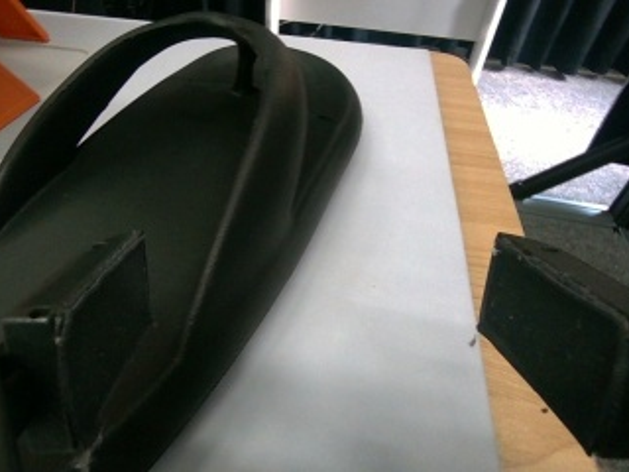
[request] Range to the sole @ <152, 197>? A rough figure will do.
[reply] 159 mm.
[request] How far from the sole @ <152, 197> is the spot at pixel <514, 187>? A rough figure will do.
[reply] 1197 mm.
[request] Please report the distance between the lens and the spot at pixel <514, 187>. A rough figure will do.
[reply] 1194 mm.
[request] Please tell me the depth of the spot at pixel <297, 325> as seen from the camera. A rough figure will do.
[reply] 149 mm.
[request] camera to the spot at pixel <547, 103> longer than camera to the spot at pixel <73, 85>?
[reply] Yes.
